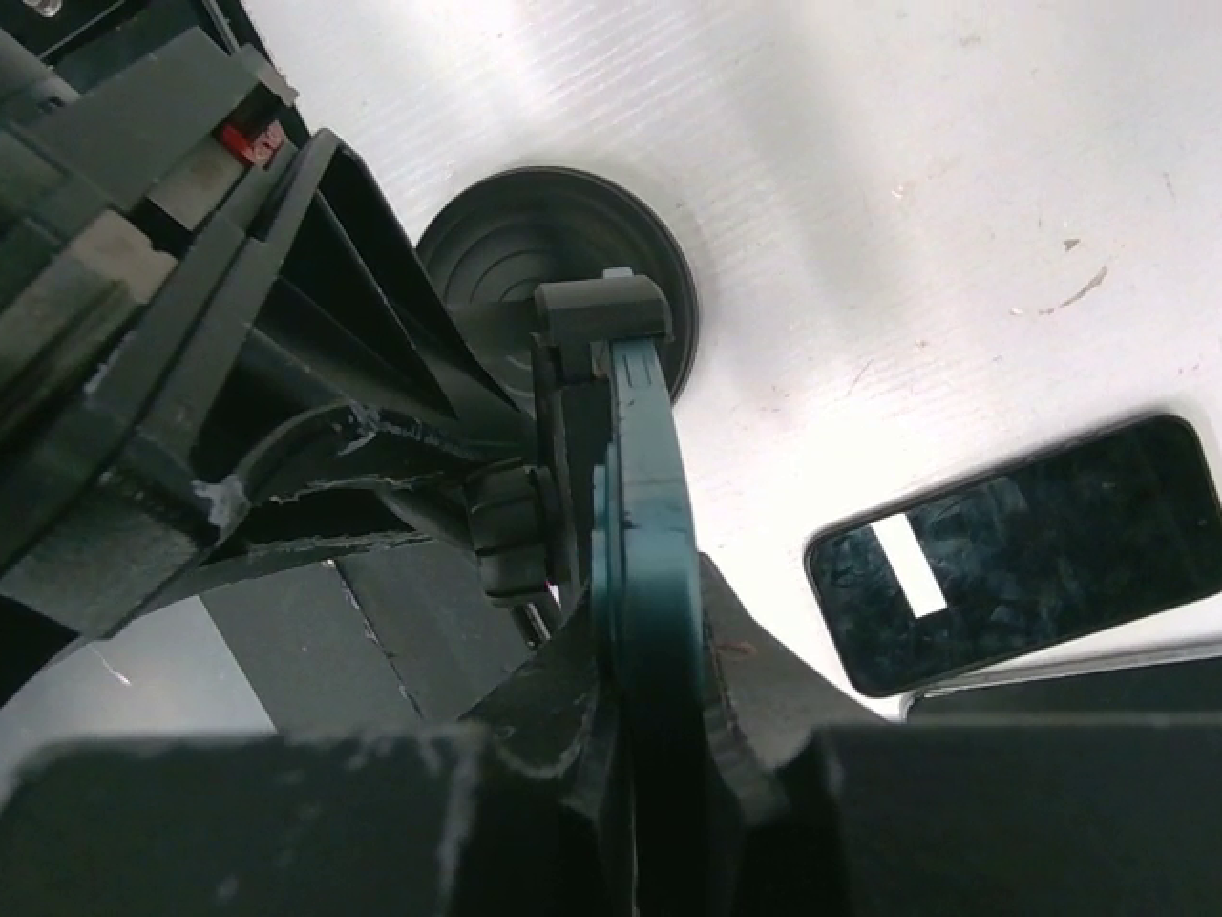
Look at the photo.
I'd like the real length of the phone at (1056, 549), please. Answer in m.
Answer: 0.147 meters
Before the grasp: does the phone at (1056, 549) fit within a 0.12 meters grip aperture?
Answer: Yes
